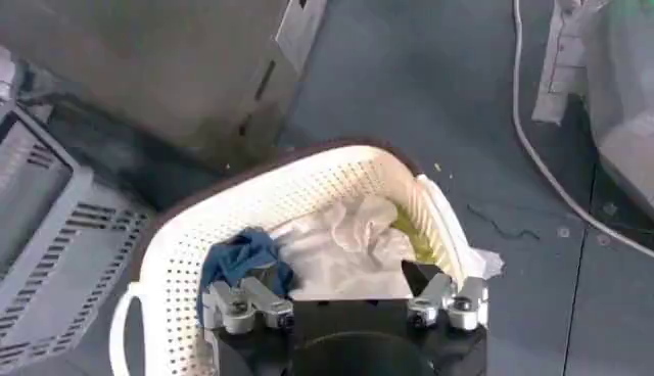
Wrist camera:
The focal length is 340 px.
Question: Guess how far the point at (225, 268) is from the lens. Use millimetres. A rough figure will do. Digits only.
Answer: 441

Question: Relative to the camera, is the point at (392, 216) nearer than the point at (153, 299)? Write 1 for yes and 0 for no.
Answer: 0

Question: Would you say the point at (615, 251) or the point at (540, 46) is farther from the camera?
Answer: point at (540, 46)

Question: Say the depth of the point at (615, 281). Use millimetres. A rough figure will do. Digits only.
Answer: 409

